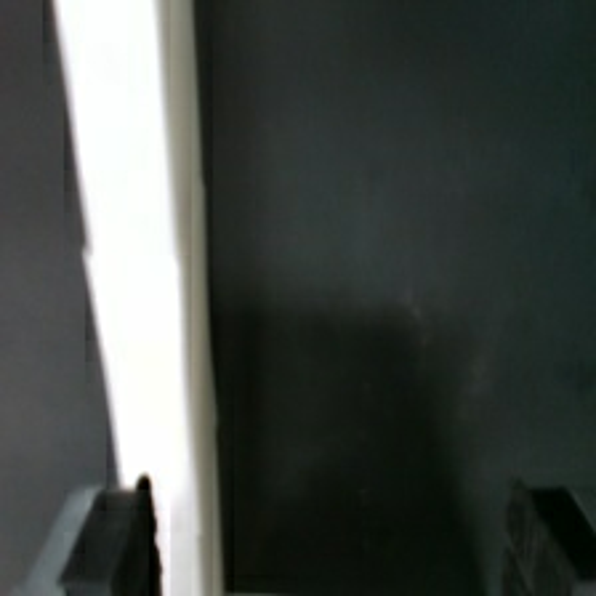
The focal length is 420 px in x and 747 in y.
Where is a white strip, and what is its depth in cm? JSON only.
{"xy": [129, 65], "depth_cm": 9.1}
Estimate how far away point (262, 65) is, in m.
0.116
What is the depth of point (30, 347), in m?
0.143
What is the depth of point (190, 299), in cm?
11.5
